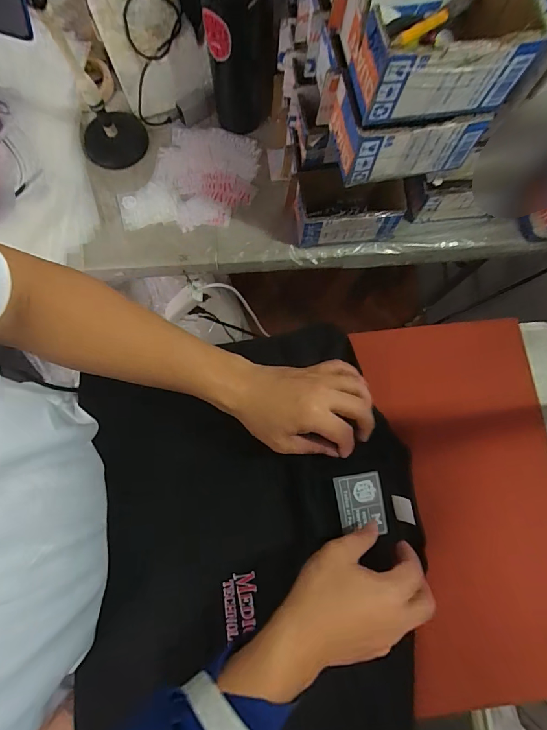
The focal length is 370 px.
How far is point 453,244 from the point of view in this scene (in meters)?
0.625

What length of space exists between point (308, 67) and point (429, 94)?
200mm

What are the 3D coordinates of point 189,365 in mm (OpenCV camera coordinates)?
(-77, 1, 339)

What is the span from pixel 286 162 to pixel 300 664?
65.0 centimetres

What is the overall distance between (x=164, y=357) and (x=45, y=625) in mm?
208

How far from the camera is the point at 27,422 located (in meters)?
0.254

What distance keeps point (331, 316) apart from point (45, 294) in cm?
128.9

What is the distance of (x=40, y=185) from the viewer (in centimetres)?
63.8

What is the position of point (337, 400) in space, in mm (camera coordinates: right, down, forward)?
(60, 33, 347)

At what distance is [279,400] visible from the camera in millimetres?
339

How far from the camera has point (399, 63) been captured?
1.036ft

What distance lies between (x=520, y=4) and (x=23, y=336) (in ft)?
1.784

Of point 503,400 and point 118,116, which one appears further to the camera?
point 118,116

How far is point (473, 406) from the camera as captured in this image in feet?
1.464

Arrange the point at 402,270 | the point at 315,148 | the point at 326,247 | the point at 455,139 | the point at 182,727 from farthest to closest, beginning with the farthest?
the point at 402,270 > the point at 326,247 > the point at 315,148 > the point at 455,139 > the point at 182,727

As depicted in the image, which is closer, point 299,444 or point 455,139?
point 299,444

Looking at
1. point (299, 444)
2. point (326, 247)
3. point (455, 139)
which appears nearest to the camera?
point (299, 444)

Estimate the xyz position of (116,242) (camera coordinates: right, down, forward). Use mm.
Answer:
(-260, -203, 614)

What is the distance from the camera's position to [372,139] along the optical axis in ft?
1.280

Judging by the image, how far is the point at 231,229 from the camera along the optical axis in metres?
0.624

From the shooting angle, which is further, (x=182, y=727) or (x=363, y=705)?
(x=363, y=705)

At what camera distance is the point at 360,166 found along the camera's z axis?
1.389 feet

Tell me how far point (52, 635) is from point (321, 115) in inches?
22.68
